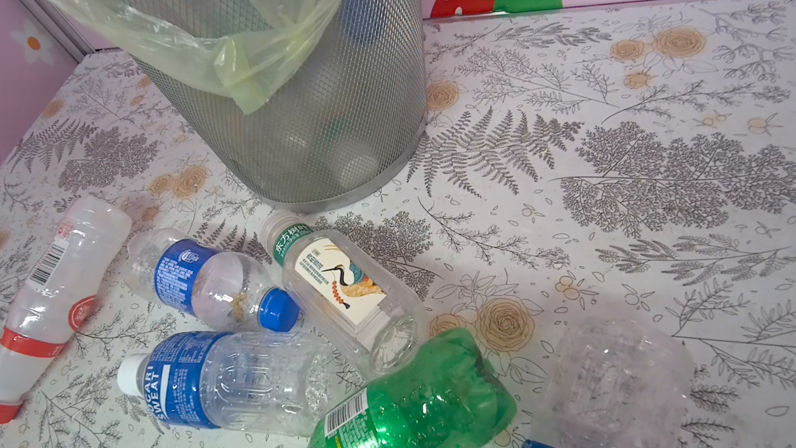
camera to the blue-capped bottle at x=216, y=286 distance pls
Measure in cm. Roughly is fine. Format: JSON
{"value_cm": 29}
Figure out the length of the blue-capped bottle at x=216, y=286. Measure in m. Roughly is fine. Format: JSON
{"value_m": 0.15}
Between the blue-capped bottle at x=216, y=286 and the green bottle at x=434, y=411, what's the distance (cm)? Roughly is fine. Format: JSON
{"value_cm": 19}
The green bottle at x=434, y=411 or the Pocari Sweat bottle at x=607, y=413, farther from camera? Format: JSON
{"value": "Pocari Sweat bottle"}
